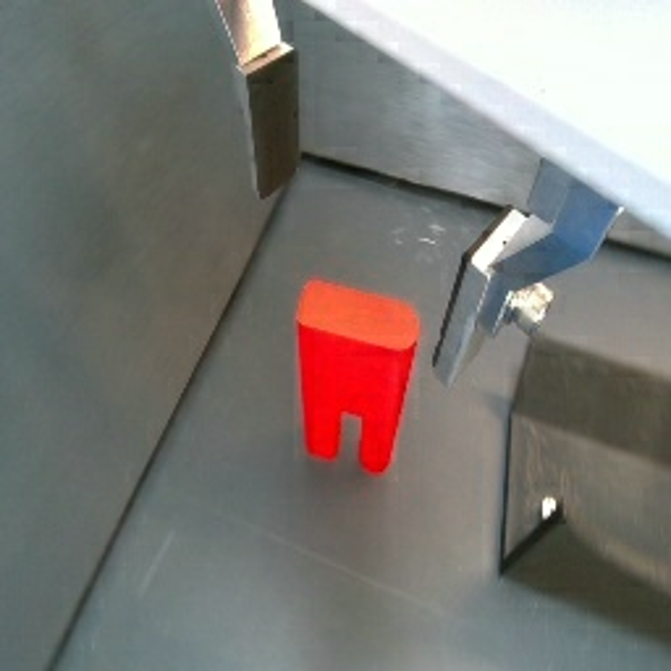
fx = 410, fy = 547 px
From the viewpoint of this photo, the block near (349, 376) is 8 in away.
The depth at the spot at pixel (85, 394) is 9 in.
In this image, the depth of the spot at pixel (176, 436) is roughly 10 in.
Judging by eye, the spot at pixel (129, 323) is 10 in from the camera.
